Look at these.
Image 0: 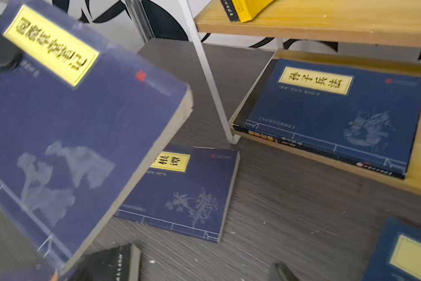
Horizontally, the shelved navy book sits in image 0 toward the left.
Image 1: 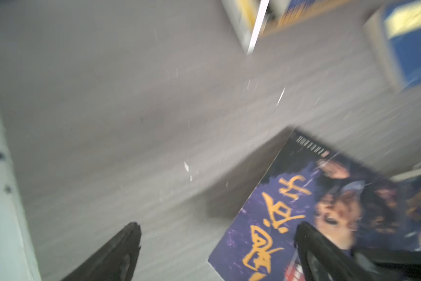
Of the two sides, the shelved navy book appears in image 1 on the right.
